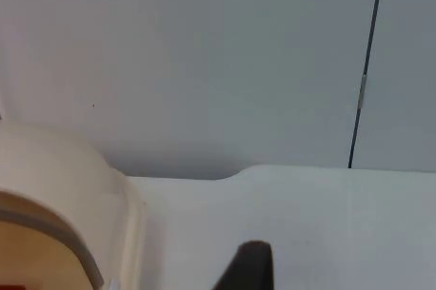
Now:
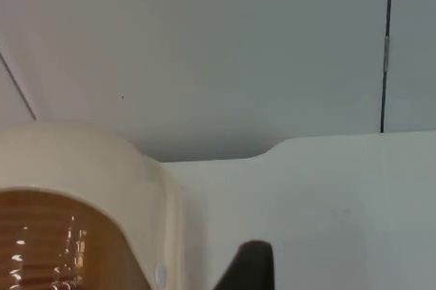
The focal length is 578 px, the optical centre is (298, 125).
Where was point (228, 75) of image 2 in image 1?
[205, 95]
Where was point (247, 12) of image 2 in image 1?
[231, 36]
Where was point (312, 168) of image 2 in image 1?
[278, 197]
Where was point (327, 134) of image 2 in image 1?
[296, 164]
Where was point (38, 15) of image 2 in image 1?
[18, 15]
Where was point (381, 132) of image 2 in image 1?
[349, 168]
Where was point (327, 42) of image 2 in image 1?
[306, 73]
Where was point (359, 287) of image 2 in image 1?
out of view
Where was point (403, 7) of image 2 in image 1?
[383, 47]
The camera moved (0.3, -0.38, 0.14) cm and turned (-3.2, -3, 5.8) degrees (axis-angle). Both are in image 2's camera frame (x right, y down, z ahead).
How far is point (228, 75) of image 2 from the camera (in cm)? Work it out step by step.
In image 1: (205, 95)
Lens distortion: small
With the camera's turn undone = (205, 95) rotated by (3.2, 3, -5.8) degrees = (231, 71)
Parallax in y = 71 − 75 = -4 px, too small to triangulate
Estimated depth ≈ 62.1 cm
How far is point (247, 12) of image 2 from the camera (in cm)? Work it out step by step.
In image 1: (231, 36)
Lens distortion: small
With the camera's turn undone = (231, 36) rotated by (3.2, 3, -5.8) degrees = (251, 9)
Parallax in x = 251 − 247 = 4 px, too small to triangulate
Estimated depth ≈ 56.0 cm
